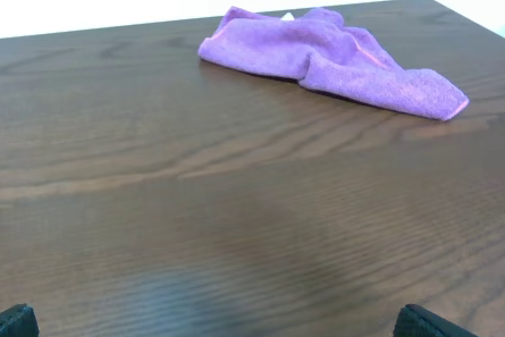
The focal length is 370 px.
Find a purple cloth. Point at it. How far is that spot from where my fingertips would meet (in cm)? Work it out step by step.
Where the fingertips would meet: at (210, 335), depth ≈ 9.5 cm
Purple cloth: at (311, 50), depth ≈ 41.4 cm
Ahead = object depth − fingertip depth = 41.4 − 9.5 = 31.9 cm
Right of the fingertips ≈ 11.4 cm
Down from the fingertips ≈ -20.4 cm
Straight-line distance = √(ahead² + right² + down²) = √(31.9² + 11.4² + (-20.4)²) = 39.5 cm
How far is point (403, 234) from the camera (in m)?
0.277
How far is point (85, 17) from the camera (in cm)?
55.0
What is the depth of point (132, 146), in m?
0.350
